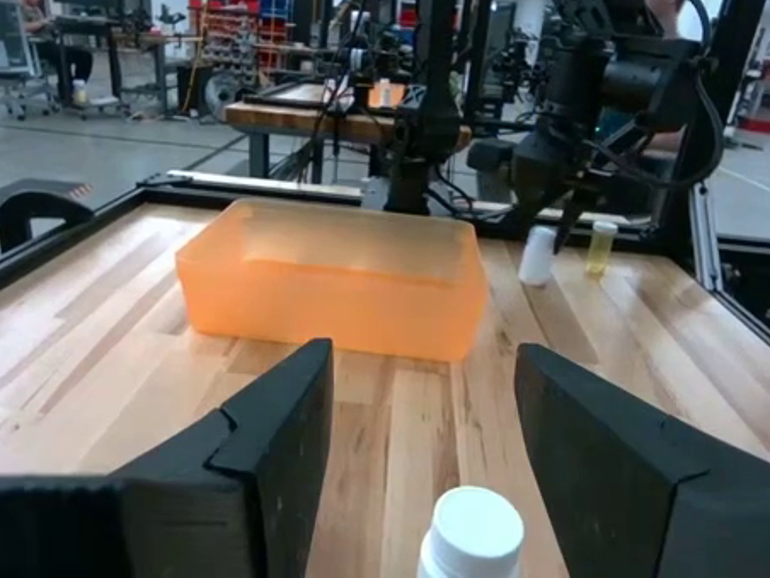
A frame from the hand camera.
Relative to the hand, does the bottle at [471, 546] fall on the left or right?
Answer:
right
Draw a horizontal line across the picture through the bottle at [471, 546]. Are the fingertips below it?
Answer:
no
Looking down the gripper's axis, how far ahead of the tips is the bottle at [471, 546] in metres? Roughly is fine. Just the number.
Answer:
0.07
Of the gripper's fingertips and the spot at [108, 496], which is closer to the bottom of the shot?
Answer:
the spot at [108, 496]
